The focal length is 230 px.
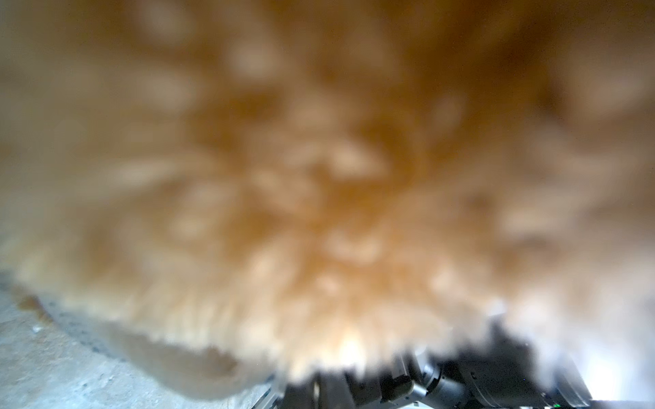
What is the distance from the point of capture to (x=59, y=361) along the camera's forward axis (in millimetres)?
119

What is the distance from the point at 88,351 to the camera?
13.2 cm

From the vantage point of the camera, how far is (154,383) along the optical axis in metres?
0.169

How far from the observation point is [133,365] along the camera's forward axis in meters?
0.156

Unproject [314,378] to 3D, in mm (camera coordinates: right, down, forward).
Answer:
(0, 47, 72)

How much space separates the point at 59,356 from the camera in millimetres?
120

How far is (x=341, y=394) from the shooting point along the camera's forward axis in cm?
6.4

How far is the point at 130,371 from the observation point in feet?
0.506

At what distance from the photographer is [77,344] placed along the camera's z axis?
12.7cm

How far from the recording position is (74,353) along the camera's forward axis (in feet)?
0.414
